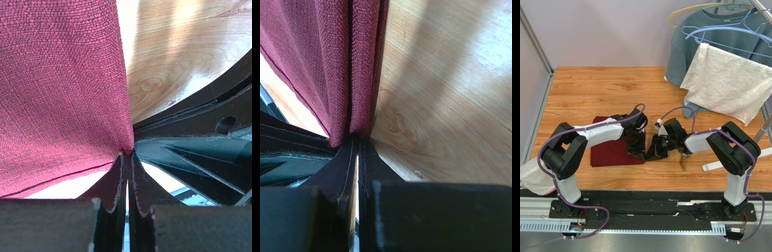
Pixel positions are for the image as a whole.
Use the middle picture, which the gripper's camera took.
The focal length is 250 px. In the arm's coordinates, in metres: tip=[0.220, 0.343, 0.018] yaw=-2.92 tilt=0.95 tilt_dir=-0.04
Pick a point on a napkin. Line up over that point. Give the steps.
Napkin: pixel (345, 45)
Going straight down, the gripper lands at: (356, 141)
Error right in the image ≈ 0.008 m (as if seen from straight overhead; perspective puts the point's pixel left of the landing spot)
Error up in the image ≈ 0.066 m
Image right, in the arm's axes = (cos(yaw), sin(yaw)) = (cos(-2.92), sin(-2.92)) = (-0.976, -0.220)
Image up, in the arm's axes = (-sin(yaw), cos(yaw)) = (0.220, -0.976)
Move = error right * image right + error up * image up = 0.008 * (-0.976, -0.220) + 0.066 * (0.220, -0.976) = (0.007, -0.066) m
New position = tip + move = (0.220, 0.343) + (0.007, -0.066) = (0.227, 0.277) m
Length of the move = sqrt(0.007^2 + (-0.066)^2) = 0.066 m
Already lined up (within 0.02 m)? 0.066 >= 0.02, so no
